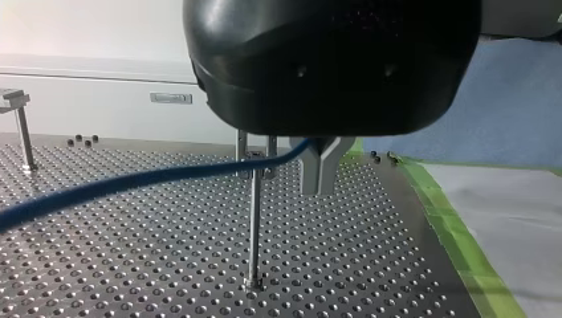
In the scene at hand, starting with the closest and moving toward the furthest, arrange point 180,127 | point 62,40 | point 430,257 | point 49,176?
point 430,257
point 49,176
point 180,127
point 62,40

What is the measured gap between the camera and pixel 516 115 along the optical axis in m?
0.910

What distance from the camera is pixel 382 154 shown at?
29.02 inches

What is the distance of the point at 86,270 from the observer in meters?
0.369

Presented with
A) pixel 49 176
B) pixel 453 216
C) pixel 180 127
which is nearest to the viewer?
pixel 453 216

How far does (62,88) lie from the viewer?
1.141 meters

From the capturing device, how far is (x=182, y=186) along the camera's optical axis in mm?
553

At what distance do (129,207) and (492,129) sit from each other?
0.779 metres

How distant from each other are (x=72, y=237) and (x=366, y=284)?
30.2cm

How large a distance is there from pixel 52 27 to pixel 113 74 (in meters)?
0.366

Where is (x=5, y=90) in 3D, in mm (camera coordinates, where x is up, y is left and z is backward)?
(105, 361, -520)

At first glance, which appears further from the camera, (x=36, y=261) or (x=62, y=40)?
(x=62, y=40)

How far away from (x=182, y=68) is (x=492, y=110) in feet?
2.878

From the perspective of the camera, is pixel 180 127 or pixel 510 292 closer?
pixel 510 292

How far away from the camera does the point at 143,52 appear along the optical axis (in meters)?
1.337

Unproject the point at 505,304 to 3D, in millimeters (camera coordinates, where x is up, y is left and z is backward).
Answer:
(-118, -196, -360)

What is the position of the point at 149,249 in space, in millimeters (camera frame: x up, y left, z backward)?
(-79, 137, -406)

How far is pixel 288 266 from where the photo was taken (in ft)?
1.287

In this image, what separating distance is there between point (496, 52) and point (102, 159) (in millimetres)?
994

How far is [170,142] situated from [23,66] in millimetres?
721

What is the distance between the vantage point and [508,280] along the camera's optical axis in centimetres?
39.6

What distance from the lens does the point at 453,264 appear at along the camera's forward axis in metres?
0.414
